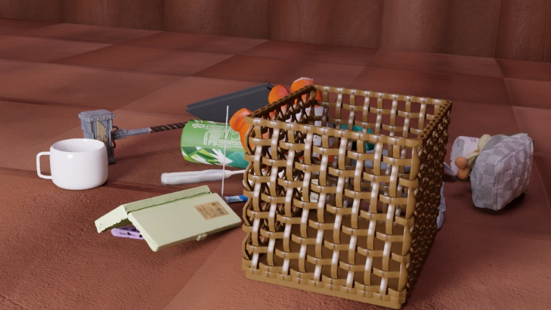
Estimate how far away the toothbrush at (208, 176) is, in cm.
120.3
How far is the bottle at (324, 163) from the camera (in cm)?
131.7
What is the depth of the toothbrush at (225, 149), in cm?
106.8
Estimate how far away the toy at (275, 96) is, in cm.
119.0
